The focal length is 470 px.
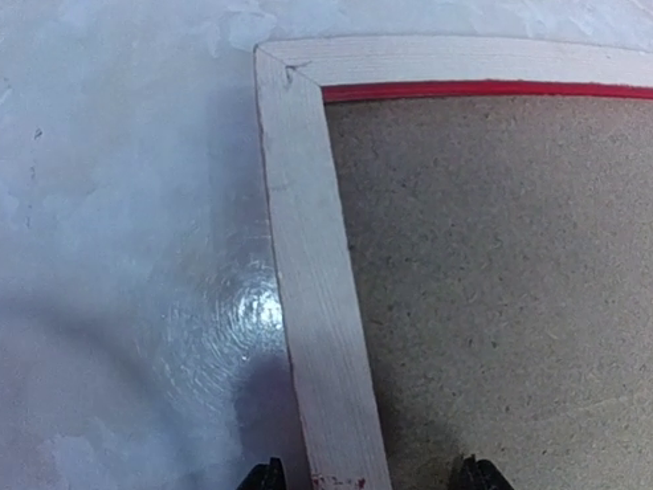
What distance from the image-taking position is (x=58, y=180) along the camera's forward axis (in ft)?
0.379

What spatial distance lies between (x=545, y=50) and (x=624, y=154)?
0.147ft

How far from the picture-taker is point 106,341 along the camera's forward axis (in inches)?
4.17

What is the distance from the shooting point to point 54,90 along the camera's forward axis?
12.3cm

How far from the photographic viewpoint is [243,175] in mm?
120

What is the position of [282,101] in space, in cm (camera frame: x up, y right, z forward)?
(4.0, -1.2, 12.6)

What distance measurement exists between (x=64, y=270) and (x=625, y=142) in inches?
7.00

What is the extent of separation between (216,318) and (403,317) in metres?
0.046

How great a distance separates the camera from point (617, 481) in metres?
0.104

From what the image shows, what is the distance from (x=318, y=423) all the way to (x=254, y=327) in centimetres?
2.7

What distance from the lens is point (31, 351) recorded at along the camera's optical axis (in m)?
0.103

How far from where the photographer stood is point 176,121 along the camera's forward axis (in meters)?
0.123

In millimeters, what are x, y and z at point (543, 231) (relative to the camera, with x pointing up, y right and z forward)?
(4, 61, 123)

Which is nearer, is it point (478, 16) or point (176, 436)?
point (176, 436)

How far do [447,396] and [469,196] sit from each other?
2.12 inches

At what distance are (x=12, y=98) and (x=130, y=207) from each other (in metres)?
0.061

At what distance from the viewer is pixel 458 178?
0.125 m

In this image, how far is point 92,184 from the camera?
0.116 meters

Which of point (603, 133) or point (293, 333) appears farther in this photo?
point (603, 133)

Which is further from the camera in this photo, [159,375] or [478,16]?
[478,16]

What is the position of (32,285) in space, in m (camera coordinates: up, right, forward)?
(-0.010, -0.078, 0.108)
